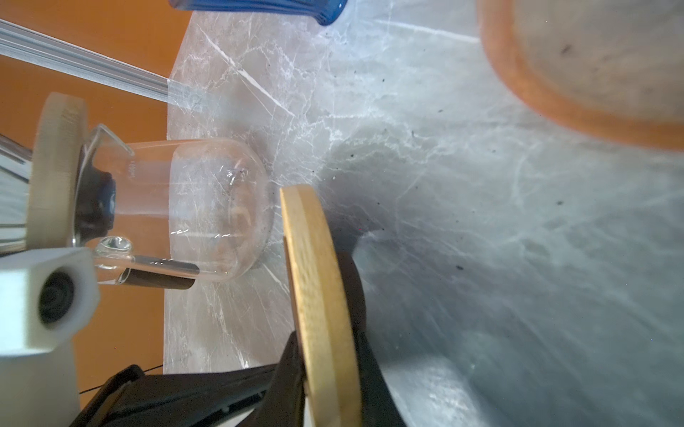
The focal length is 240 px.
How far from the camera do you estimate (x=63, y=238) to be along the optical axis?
10.8 cm

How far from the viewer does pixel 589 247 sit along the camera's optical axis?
67 millimetres

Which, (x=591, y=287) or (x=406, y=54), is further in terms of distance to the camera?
(x=406, y=54)

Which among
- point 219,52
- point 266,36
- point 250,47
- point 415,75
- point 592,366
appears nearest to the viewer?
point 592,366

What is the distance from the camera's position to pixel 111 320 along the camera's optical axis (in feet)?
1.60

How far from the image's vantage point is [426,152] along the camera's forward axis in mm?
103

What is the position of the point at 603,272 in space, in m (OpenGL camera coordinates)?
(0.074, -0.017, -0.065)

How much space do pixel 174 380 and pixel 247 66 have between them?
249 millimetres

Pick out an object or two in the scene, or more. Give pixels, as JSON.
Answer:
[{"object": "carafe", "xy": [207, 206]}]

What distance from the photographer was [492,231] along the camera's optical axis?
84mm

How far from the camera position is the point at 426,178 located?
0.10 m

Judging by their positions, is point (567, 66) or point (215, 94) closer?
point (567, 66)

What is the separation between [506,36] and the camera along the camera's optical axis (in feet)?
0.28

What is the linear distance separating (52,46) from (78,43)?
0.04 m

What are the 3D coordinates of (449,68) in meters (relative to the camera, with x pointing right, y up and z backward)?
(0.047, 0.053, -0.098)

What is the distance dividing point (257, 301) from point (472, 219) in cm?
18.1

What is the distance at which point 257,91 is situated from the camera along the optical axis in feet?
0.74

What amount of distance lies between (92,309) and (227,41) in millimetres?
294
